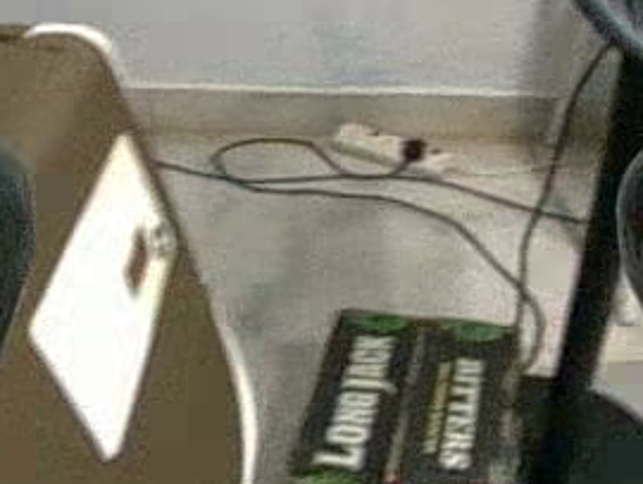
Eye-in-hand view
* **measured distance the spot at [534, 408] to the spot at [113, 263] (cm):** 80
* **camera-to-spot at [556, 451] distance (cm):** 98
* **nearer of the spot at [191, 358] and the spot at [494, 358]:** spot at [191, 358]
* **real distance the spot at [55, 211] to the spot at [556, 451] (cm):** 79
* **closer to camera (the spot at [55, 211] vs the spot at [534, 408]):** spot at [55, 211]
